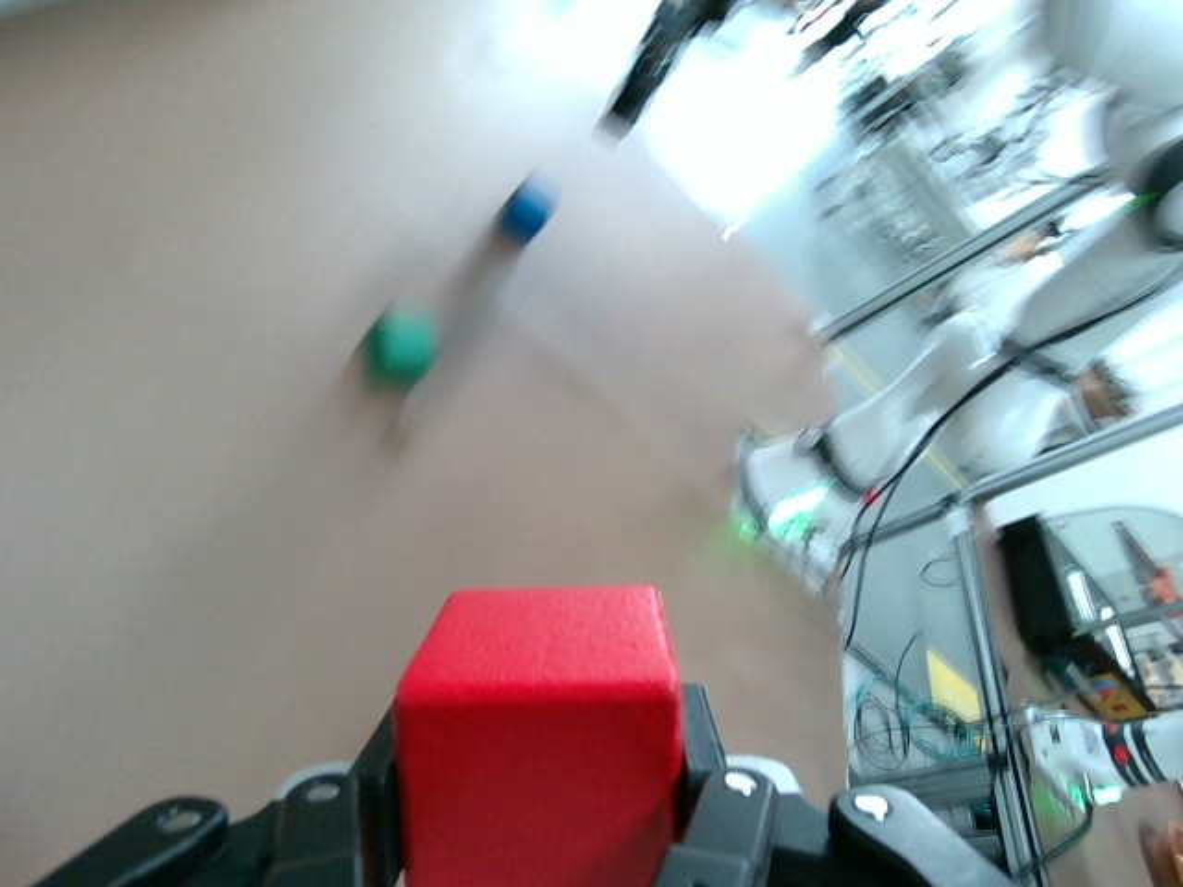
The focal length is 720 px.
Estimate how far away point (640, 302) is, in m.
1.139
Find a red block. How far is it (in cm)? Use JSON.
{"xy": [540, 697], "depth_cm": 12.2}
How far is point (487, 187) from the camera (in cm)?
98.3
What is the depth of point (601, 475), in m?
0.874
